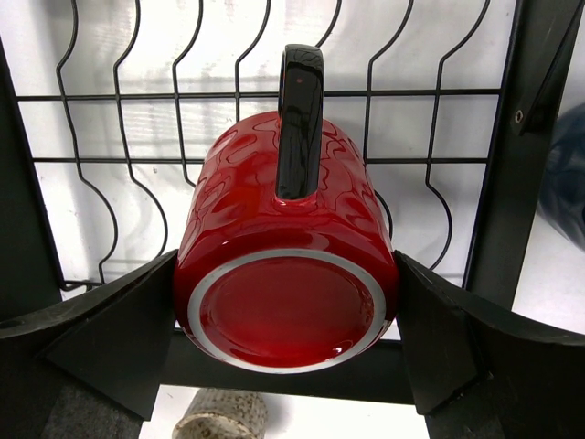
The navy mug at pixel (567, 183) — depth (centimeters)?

That's 17.6cm.

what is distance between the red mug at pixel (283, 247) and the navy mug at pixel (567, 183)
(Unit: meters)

Just about 0.158m.

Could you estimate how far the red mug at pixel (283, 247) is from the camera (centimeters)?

About 10.3cm from the camera.

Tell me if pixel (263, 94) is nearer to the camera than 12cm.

No.

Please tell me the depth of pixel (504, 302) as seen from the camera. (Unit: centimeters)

It's roughly 17.9cm from the lens.

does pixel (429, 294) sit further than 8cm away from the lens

Yes.

